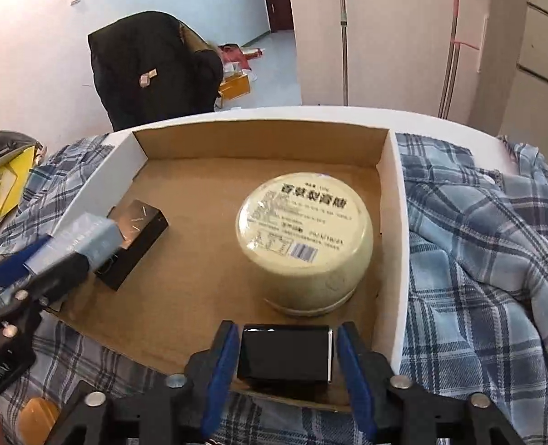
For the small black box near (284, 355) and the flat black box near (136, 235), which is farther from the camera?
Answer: flat black box
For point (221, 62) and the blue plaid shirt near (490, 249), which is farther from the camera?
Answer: point (221, 62)
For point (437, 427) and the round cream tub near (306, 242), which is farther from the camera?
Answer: round cream tub near (306, 242)
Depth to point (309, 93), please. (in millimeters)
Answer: 1476
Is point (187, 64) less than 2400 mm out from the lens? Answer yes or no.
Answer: Yes.
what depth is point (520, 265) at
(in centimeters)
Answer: 12.1
